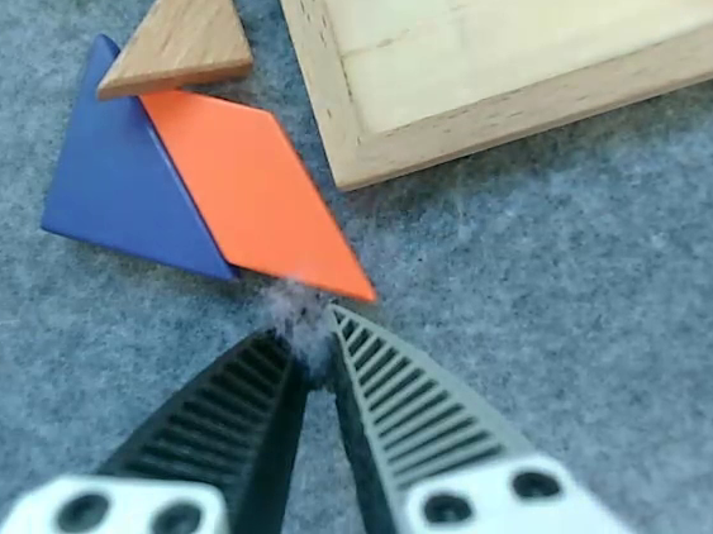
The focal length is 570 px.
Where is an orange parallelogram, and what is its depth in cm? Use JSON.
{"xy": [270, 220], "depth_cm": 12.6}
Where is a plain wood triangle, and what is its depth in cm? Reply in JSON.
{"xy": [188, 41], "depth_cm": 12.6}
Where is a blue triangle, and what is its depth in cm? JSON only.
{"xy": [118, 195], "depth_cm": 12.9}
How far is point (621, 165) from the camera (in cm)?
12.9
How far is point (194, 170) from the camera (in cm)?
12.8
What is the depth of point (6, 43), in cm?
14.4
